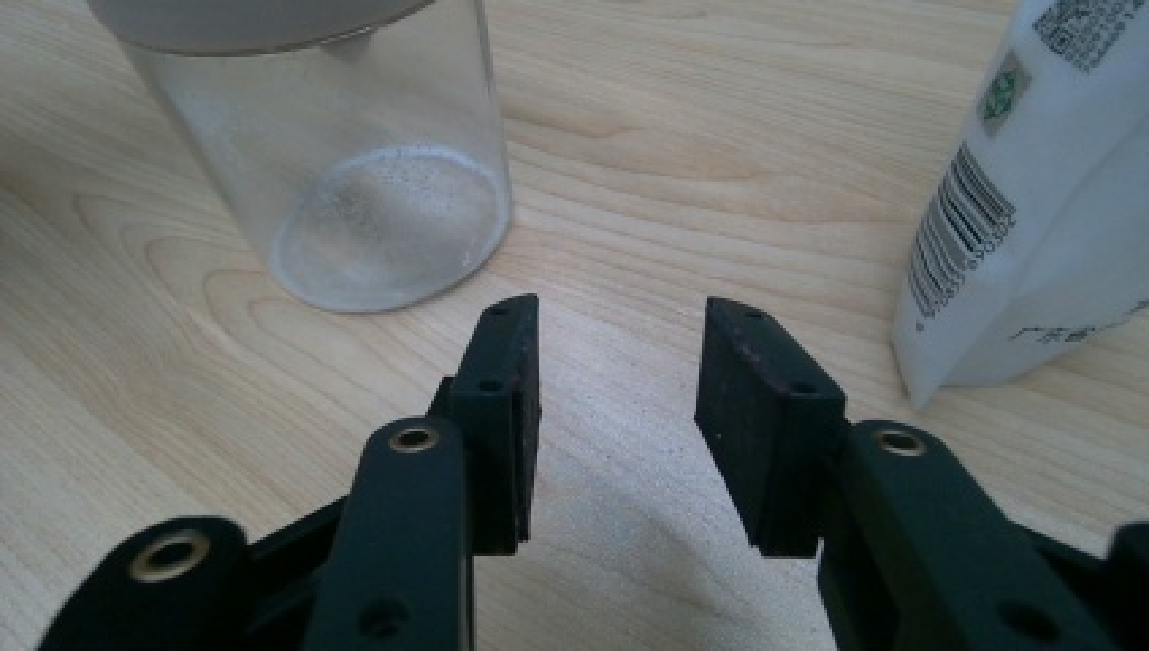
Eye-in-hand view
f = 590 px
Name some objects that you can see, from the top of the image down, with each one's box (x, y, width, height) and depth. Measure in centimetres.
1. clear plastic jar: [89, 0, 423, 312], 12.3 cm
2. white plastic pouch: [892, 0, 257, 407], 10.6 cm

